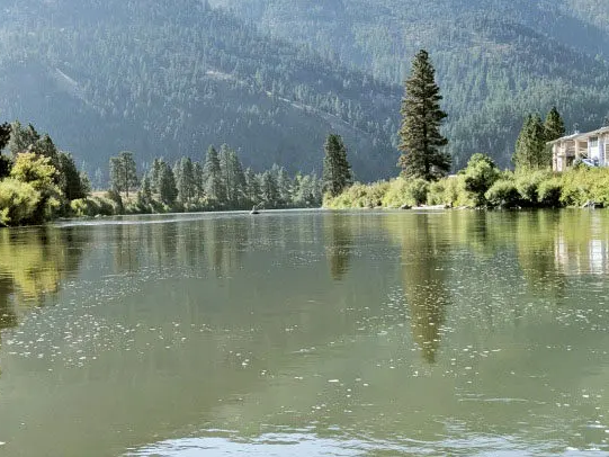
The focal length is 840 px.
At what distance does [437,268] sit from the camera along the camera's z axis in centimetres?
2320

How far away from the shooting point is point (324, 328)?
1361 centimetres

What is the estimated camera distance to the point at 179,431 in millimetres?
7930

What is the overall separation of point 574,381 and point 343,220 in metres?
61.1

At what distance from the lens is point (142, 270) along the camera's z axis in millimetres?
24609

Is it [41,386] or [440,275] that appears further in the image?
[440,275]

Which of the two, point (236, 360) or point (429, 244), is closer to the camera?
point (236, 360)

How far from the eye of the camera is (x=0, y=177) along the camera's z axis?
200ft

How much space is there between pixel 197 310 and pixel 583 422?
9.03 metres

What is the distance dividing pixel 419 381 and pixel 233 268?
1546 centimetres

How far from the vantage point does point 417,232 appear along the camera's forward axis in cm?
4397

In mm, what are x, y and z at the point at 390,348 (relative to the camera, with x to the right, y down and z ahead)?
(1170, 1669, 11856)

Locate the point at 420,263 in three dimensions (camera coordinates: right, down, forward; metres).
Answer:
(3.31, 1.03, 24.79)

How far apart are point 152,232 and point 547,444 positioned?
47.6 metres

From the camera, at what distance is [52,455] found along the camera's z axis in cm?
715

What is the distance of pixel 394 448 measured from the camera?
740 cm

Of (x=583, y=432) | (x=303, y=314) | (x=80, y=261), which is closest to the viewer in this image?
(x=583, y=432)

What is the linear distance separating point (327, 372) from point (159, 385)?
2.09m

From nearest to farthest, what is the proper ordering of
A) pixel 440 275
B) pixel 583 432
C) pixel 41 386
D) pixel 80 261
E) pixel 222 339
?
pixel 583 432 < pixel 41 386 < pixel 222 339 < pixel 440 275 < pixel 80 261

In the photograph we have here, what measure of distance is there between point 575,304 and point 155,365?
8.38 metres

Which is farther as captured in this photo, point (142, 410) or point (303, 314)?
point (303, 314)

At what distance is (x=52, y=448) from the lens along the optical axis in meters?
7.35

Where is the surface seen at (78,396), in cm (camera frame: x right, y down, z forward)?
(-255, 191, 921)
